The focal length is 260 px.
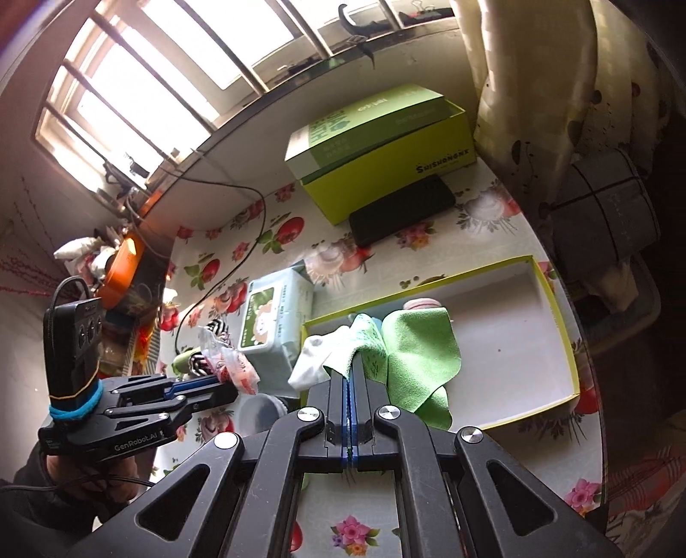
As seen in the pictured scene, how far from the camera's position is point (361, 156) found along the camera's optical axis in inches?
13.28

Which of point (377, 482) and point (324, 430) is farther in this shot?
point (377, 482)

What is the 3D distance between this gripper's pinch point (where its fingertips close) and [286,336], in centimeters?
18.5

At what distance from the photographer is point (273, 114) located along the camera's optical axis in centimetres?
41.6

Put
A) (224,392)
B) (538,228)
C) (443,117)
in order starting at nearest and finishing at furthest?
(224,392), (443,117), (538,228)

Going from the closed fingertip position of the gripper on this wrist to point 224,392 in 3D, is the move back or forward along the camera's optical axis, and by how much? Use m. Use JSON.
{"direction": "forward", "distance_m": 0.056}

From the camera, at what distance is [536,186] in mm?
341

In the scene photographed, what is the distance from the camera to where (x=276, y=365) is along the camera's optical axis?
297 millimetres

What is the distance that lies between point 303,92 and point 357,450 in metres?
0.526

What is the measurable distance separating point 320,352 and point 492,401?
0.183 meters

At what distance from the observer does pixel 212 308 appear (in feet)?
1.682

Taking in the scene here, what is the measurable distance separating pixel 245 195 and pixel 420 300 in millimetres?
517

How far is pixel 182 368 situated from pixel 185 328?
0.191 m

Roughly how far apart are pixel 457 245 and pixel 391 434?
0.290 metres

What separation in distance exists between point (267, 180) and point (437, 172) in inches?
14.87

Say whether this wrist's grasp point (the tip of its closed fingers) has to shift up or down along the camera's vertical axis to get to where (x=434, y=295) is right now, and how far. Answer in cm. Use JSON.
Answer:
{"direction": "up", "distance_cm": 3.2}

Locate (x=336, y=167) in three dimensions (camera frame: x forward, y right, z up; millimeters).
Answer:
(348, -8, 178)

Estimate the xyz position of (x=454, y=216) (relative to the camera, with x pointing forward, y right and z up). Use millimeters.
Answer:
(332, 155, 104)

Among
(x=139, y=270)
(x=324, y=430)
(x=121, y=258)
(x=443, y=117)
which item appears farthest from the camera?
(x=139, y=270)

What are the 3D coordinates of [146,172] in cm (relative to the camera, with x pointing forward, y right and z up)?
(50.0, -51.7, 31.3)

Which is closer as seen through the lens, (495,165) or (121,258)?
(495,165)

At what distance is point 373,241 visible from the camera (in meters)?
0.378

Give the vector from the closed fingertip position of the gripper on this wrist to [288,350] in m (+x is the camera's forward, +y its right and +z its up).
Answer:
(0.167, -0.063, -0.032)

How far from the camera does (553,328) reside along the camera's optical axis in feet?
0.645

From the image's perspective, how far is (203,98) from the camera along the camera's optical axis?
1.380 ft

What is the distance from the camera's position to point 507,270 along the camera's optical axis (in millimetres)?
243

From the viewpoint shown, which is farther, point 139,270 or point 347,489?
point 139,270
